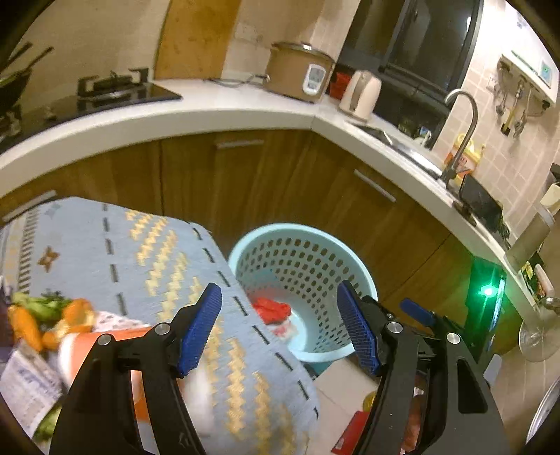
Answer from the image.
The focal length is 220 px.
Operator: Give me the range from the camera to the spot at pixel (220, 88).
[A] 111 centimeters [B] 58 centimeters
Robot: [B]
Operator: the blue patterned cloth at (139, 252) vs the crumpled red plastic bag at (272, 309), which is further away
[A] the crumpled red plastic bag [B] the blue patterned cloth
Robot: [A]
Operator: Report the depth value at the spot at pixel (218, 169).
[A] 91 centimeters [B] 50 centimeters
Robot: [B]
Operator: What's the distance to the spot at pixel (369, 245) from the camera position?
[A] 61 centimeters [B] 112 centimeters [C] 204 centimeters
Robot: [A]
